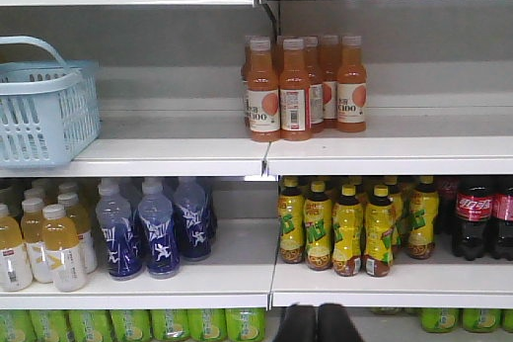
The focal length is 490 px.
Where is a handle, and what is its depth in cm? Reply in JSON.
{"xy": [23, 38], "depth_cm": 78.5}
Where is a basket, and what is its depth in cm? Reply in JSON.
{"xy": [49, 109], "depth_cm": 81.9}
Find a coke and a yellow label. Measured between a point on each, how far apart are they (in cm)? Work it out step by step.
Coke: at (475, 198), depth ≈ 107.4 cm
Yellow label: at (424, 203), depth ≈ 108.3 cm
Gap across the image ≈ 10.8 cm
Depth gap = 108.3 - 107.4 = 0.9 cm
Straight-line distance = √(gap across the image² + depth gap²) = √(10.8² + 0.9²) = 10.8 cm
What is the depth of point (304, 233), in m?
1.120
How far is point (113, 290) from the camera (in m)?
1.050
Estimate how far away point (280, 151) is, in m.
0.945
